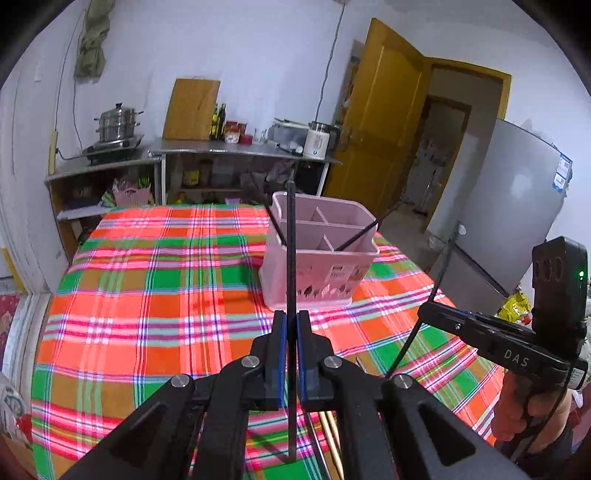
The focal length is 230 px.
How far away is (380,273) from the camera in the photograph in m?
0.459

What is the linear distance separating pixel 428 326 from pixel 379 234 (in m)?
0.333

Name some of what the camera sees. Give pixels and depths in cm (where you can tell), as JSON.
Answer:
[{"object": "steamer pot", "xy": [118, 124]}, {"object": "pink divided utensil holder", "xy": [318, 273], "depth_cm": 30.0}, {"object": "black chopstick", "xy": [291, 240], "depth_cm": 11.4}, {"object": "white kettle", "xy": [318, 142], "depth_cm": 126.9}, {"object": "wooden board", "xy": [192, 109], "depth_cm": 114.2}, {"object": "metal counter", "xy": [236, 150], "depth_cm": 113.5}]

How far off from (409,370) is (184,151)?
124.1 cm

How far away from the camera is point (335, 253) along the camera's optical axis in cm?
27.9

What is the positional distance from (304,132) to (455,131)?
2.685m

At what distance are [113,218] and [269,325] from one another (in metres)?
0.459

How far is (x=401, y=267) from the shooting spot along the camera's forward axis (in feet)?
1.610

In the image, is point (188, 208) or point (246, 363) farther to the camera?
point (188, 208)

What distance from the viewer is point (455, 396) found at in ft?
0.761

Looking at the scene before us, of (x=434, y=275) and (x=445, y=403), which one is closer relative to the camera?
(x=445, y=403)

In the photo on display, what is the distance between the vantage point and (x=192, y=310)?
0.282m

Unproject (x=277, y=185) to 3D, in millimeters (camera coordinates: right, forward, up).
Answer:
(-119, 1636, 544)

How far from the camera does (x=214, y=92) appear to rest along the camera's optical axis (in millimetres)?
1128

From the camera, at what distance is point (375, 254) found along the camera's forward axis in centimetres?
30.3

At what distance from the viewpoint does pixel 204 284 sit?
322mm

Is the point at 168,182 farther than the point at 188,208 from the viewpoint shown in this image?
Yes

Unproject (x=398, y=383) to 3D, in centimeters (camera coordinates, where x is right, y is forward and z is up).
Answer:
(3.6, 6.4, -4.3)
